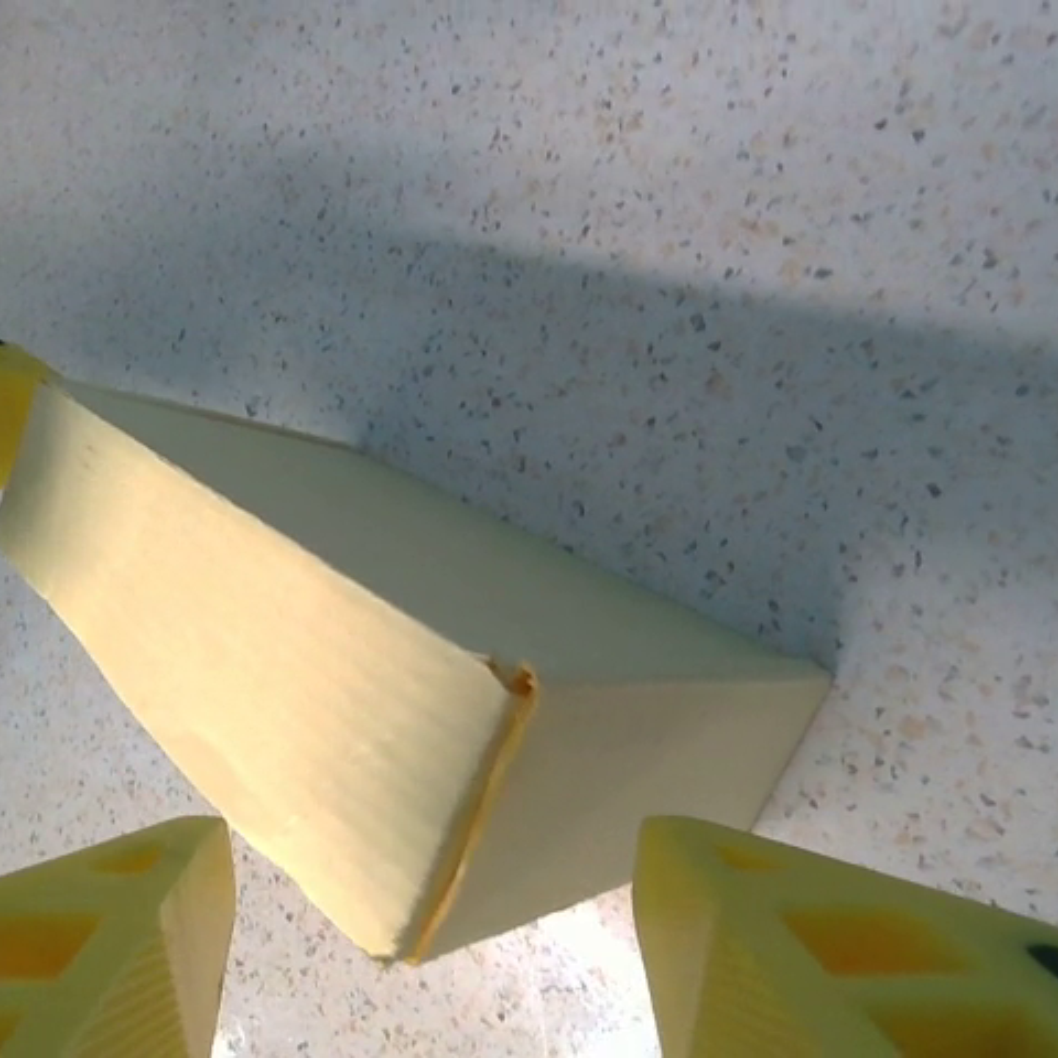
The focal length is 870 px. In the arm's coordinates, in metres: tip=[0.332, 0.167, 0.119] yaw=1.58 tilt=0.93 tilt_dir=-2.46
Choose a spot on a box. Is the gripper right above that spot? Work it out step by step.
Box: pixel (373, 662)
Where the gripper would land: (511, 844)
Offset right in the picture ≈ -0.015 m
Offset up in the picture ≈ 0.022 m
Picture right, in the arm's axes = (cos(yaw), sin(yaw)) = (cos(1.58), sin(1.58)) = (-0.009, 1.000)
Picture up, in the arm's axes = (-sin(yaw), cos(yaw)) = (-1.000, -0.009)
Move = offset right × picture right + offset up × picture up = -0.015 × (-0.009, 1.000) + 0.022 × (-1.000, -0.009) = (-0.022, -0.015) m
Goal = tip + move = (0.332, 0.167) + (-0.022, -0.015) = (0.310, 0.152) m
Length of the move = √((-0.022)² + (-0.015)²) = 0.027 m
Lined up (within 0.02 m)? 0.027 ≥ 0.02, so no
